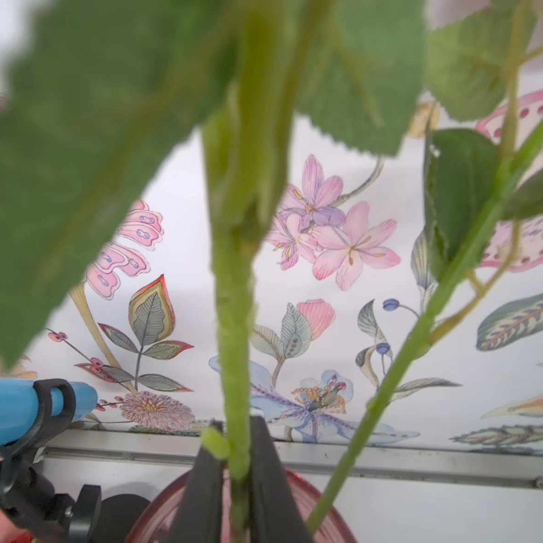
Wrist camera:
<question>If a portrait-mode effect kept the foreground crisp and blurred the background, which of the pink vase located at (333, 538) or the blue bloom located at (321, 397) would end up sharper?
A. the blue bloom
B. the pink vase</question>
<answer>B</answer>
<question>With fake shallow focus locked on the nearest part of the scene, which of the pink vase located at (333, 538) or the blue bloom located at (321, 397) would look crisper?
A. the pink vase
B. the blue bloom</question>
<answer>A</answer>
